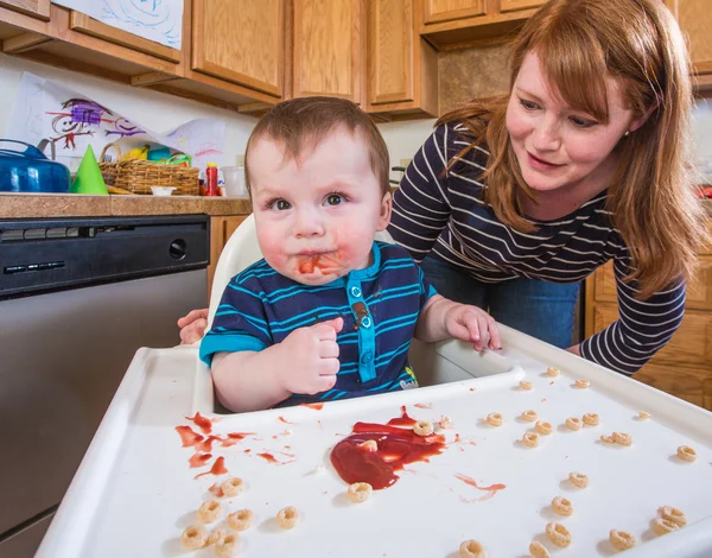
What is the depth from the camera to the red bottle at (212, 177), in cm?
239.1
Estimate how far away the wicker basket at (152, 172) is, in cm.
190.3
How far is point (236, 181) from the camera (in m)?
2.375
